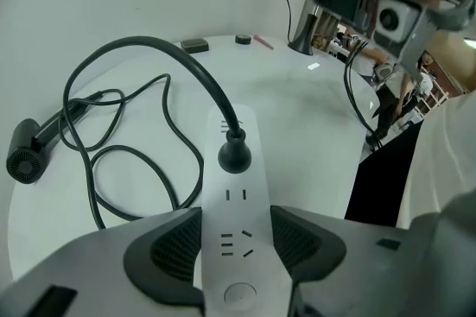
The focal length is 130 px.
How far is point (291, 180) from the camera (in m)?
0.133
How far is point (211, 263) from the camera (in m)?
0.071
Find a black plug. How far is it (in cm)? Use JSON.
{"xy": [232, 155], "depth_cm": 9.9}
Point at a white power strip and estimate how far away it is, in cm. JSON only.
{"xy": [240, 182], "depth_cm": 10.1}
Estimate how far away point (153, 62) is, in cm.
23.5
